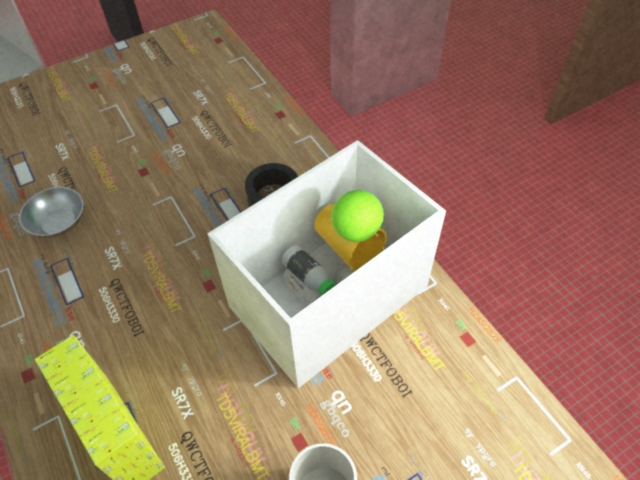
distance from camera to the bowl @ 51,212	118.2 cm
point 342,464 vs the bottle @ 307,270 closest	point 342,464
measured depth of the box @ 98,413	77.7 cm
camera proximity point 127,76 vs point 383,317	point 383,317
